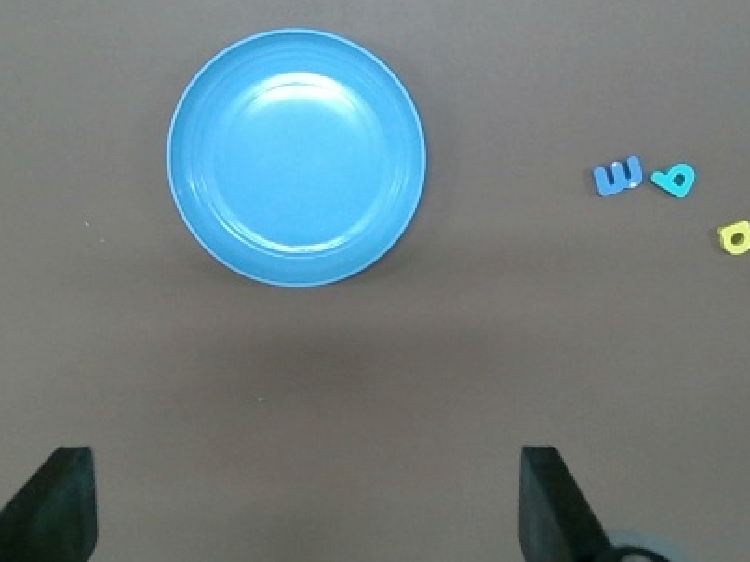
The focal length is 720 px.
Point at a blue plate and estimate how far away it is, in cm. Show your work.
Location: (294, 136)
Endpoints: (168, 158), (425, 158)
Size in pixels = 425 - 168 = 257 px
True size ~ 19.7 cm
Distance = focal length * true size / size in pixels = 720 * 19.7 / 257 = 55.2 cm
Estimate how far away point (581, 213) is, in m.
0.578
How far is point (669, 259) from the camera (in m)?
0.582
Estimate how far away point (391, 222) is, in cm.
56.2
